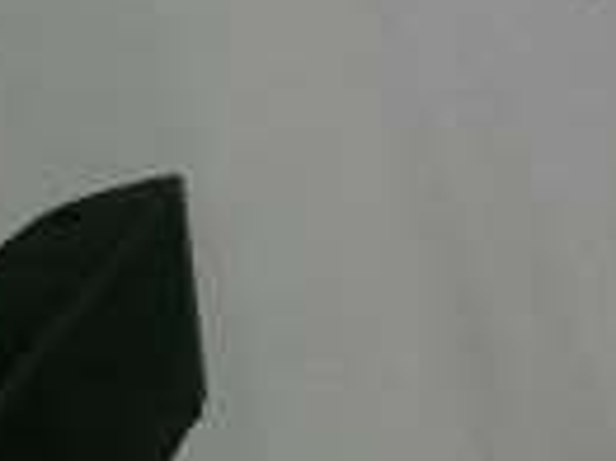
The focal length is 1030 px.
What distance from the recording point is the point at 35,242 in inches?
3.55

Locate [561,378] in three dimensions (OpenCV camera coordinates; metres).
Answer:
(0.066, 0.039, 0.262)

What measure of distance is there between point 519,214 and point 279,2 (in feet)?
0.30

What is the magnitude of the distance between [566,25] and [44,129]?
0.484ft

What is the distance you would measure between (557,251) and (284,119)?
0.08 m

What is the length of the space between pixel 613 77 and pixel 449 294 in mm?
77

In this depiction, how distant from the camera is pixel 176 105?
0.30m

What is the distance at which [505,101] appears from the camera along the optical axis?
0.28m

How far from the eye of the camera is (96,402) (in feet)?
0.28

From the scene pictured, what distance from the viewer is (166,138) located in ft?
0.97

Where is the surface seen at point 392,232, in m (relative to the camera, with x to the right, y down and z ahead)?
(0.023, 0.001, 0.279)

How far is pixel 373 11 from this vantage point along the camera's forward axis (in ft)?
0.97

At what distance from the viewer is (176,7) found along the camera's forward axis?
1.000 feet

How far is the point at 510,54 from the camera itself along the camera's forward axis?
285 mm

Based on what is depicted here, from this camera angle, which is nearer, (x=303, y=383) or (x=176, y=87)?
(x=303, y=383)

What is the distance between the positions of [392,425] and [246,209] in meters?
0.07

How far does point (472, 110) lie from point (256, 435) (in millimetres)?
103

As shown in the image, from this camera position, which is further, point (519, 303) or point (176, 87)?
point (176, 87)

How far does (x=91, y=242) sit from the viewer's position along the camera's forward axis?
0.09 m

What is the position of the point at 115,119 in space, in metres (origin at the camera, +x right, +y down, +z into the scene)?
(-0.051, -0.031, 0.300)
